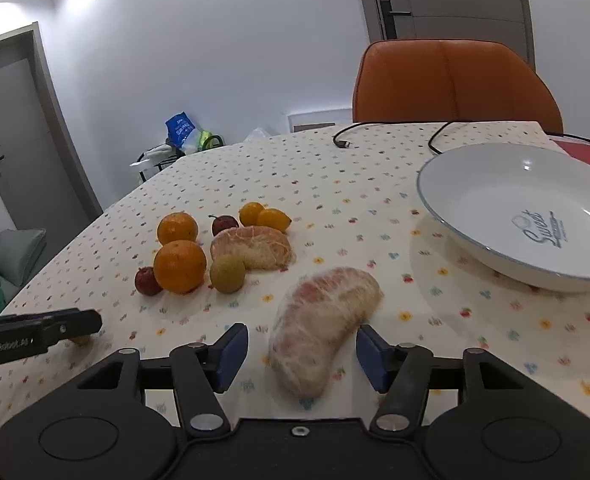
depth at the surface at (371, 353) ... 0.11 metres.
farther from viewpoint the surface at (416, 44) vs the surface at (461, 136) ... The surface at (416, 44).
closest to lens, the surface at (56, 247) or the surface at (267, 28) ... The surface at (267, 28).
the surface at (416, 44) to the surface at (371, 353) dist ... 0.68 metres.
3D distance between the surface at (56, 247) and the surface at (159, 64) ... 1.67 metres.
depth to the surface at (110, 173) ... 2.40 metres.
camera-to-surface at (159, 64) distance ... 1.72 metres.
